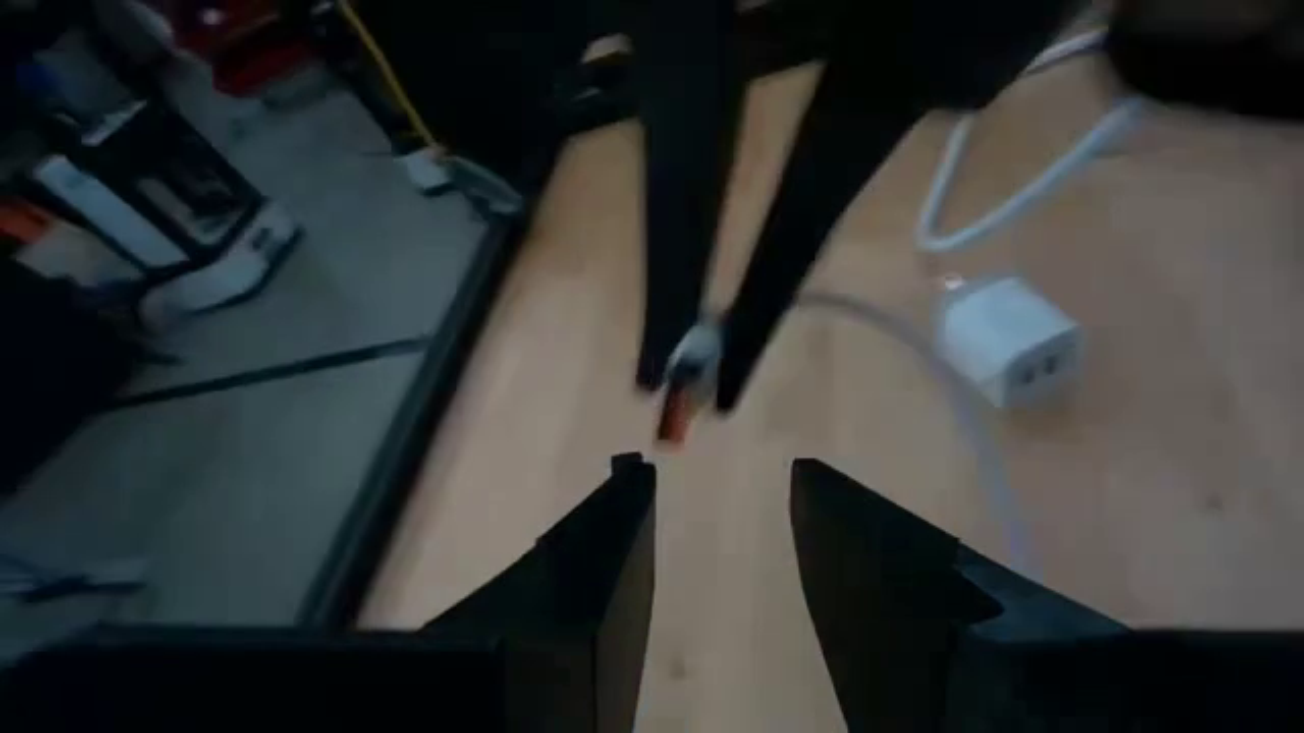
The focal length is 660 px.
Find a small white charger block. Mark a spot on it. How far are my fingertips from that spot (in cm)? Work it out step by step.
Where the fingertips would meet: at (717, 487), depth ≈ 11.0 cm
Small white charger block: at (1007, 336), depth ≈ 22.6 cm
Ahead = object depth - fingertip depth = 22.6 - 11.0 = 11.6 cm
Right of the fingertips ≈ 11.1 cm
Down from the fingertips ≈ -3.1 cm
Total distance = √(ahead² + right² + down²) = √(11.6² + 11.1² + (-3.1)²) = 16.4 cm
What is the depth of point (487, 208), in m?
0.470
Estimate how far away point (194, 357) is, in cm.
275.3
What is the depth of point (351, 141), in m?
3.605
